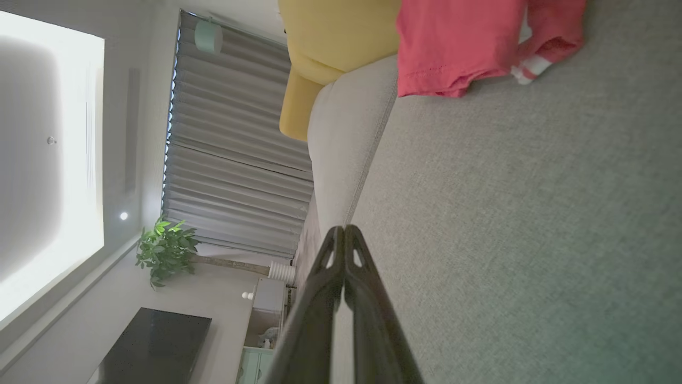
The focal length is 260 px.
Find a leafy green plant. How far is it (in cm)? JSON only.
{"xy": [165, 251], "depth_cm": 306.9}
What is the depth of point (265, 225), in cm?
408.2
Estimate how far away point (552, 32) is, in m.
0.125
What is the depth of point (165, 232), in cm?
316.3
